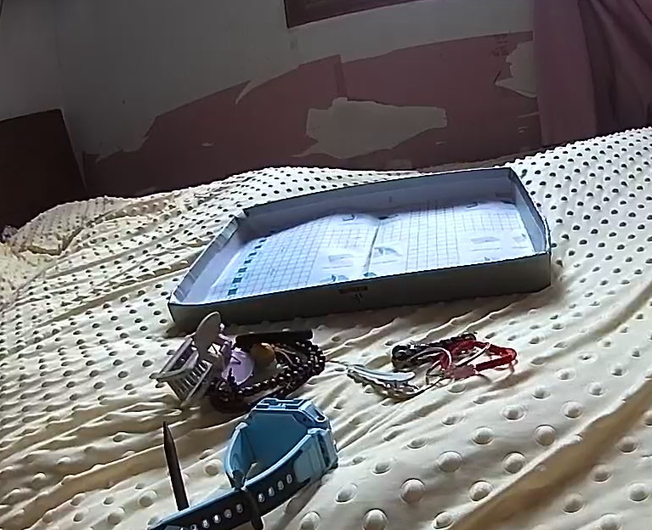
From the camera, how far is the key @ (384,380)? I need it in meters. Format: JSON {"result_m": 0.318}
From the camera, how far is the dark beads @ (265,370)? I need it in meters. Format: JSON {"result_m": 0.360}
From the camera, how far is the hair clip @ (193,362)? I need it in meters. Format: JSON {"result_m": 0.333}
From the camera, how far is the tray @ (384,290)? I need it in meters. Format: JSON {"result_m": 0.424}
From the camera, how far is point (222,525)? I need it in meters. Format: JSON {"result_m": 0.210}
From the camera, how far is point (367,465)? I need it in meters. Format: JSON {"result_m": 0.236}
